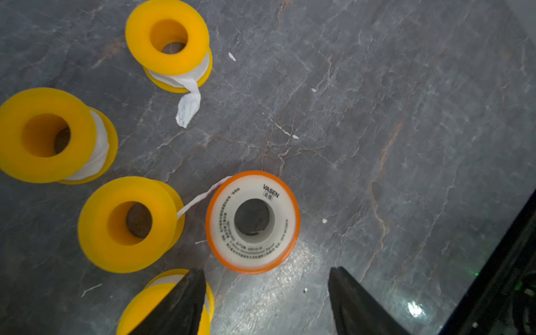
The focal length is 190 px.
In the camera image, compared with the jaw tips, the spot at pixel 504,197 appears higher.
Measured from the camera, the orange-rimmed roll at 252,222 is 0.163m away.
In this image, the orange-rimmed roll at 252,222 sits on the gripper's left.
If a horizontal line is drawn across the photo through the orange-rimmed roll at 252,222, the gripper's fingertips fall below it.
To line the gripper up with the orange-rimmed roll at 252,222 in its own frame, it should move 0.012m left and 0.024m down.
